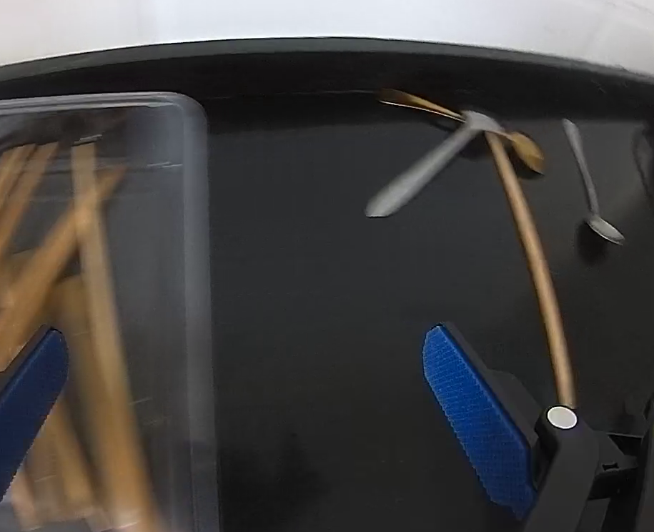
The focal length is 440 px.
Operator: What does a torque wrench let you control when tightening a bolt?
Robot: How much turning force is applied
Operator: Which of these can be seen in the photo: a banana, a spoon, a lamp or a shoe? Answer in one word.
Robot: Spoon
Operator: how far is it the long wooden spoon at <536, 269> to the metal spoon at <590, 189>
Robot: 13.7cm
Operator: Find the depth of the metal spoon at <590, 189>.
Robot: 36.4cm
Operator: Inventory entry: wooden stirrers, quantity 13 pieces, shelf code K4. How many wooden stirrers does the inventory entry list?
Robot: The entry lists 13 pieces.
Operator: what is distance of the metal utensil at <425, 168> to the camera
Robot: 32.3cm
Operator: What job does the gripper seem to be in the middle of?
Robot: It seems to be sorting utensils, with wooden ones gathered in a clear bin.
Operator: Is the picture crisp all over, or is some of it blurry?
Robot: Some of it is blurry
